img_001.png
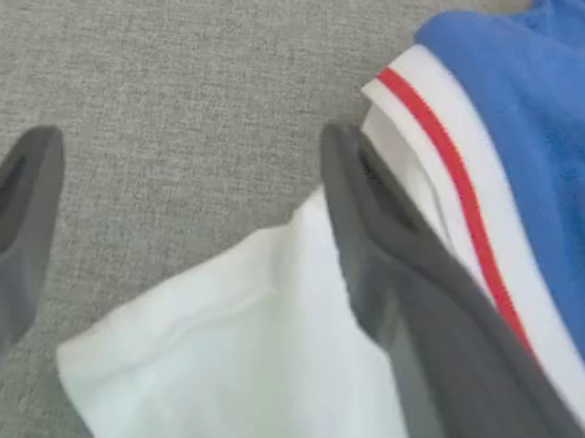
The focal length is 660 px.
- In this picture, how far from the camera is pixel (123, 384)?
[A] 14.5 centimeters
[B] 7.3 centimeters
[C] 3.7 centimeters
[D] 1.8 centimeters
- [A] 14.5 centimeters
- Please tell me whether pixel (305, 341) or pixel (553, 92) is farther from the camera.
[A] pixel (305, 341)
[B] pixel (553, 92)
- [B] pixel (553, 92)
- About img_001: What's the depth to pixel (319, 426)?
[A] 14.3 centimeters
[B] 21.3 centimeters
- [A] 14.3 centimeters
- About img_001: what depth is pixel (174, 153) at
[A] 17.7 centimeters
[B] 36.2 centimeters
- [A] 17.7 centimeters
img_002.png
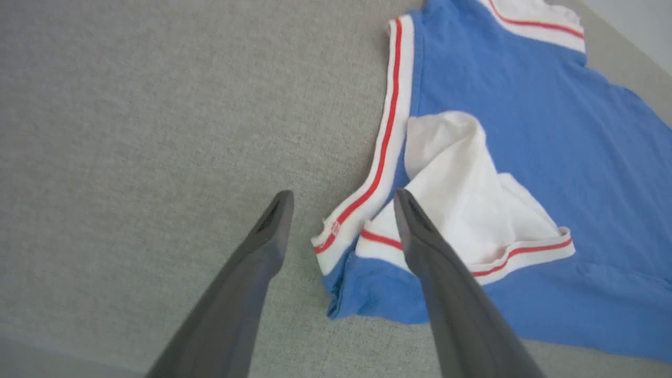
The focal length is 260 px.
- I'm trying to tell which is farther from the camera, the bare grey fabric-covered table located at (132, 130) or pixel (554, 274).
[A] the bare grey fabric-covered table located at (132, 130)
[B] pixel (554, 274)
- [B] pixel (554, 274)
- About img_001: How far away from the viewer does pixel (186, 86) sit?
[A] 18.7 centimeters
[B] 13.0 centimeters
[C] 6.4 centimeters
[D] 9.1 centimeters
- [A] 18.7 centimeters
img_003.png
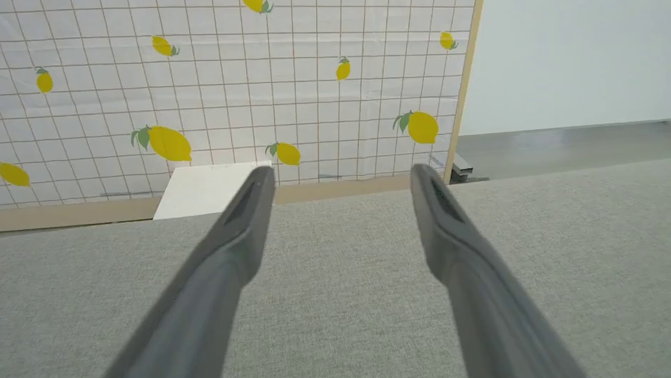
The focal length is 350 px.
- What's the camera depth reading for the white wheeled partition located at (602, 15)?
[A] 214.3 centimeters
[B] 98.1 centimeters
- [B] 98.1 centimeters
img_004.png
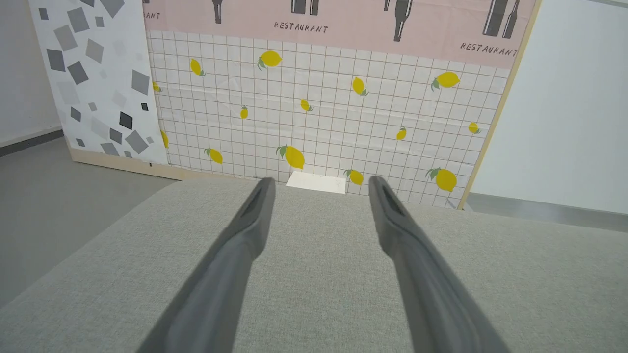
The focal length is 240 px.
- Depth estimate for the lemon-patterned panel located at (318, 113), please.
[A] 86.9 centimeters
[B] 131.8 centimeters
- [A] 86.9 centimeters
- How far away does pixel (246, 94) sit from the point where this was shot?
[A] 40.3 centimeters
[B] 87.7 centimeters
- [B] 87.7 centimeters
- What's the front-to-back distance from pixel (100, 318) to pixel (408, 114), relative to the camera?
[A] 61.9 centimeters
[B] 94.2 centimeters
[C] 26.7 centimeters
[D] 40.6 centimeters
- [A] 61.9 centimeters
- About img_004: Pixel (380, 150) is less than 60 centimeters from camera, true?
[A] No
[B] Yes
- [A] No
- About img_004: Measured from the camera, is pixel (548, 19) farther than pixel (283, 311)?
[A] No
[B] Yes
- [B] Yes
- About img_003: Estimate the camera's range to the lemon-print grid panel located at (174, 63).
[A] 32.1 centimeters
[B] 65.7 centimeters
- [B] 65.7 centimeters
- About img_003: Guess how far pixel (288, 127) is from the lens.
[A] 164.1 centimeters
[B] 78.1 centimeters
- [B] 78.1 centimeters
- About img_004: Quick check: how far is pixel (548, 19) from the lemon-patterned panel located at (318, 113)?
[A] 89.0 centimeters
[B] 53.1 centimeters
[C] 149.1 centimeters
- [A] 89.0 centimeters
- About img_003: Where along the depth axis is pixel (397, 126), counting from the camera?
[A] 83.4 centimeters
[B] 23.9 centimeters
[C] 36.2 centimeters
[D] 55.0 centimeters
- [A] 83.4 centimeters
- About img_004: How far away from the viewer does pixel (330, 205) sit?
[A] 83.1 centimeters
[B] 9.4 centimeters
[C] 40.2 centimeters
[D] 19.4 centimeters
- [C] 40.2 centimeters
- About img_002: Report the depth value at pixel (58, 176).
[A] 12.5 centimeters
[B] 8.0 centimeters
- [A] 12.5 centimeters
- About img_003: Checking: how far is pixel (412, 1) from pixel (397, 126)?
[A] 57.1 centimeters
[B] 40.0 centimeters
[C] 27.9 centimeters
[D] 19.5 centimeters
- [C] 27.9 centimeters
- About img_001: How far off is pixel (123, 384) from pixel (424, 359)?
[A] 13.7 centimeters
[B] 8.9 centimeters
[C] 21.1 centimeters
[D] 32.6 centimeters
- [B] 8.9 centimeters
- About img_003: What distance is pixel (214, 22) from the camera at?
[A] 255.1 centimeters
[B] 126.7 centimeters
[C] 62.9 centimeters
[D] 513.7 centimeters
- [C] 62.9 centimeters
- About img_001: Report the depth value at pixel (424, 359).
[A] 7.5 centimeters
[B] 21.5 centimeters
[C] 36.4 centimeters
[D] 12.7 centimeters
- [A] 7.5 centimeters
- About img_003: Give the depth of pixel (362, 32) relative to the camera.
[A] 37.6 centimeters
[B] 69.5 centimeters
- [B] 69.5 centimeters
